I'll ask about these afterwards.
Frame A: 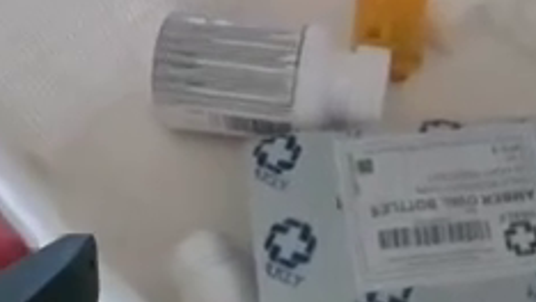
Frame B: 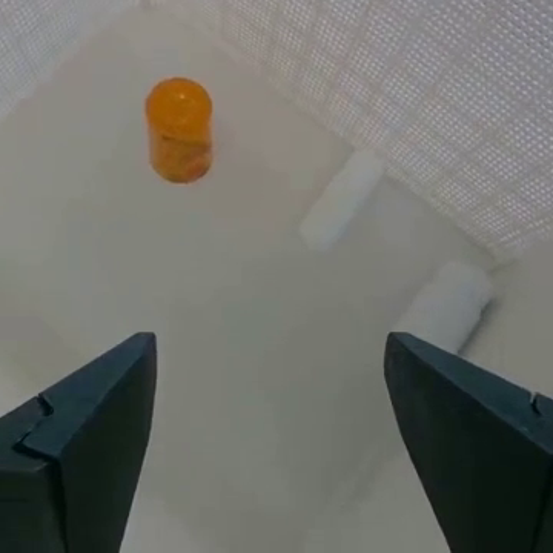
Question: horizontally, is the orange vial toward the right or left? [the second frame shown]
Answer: left

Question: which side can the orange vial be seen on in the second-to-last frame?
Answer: right

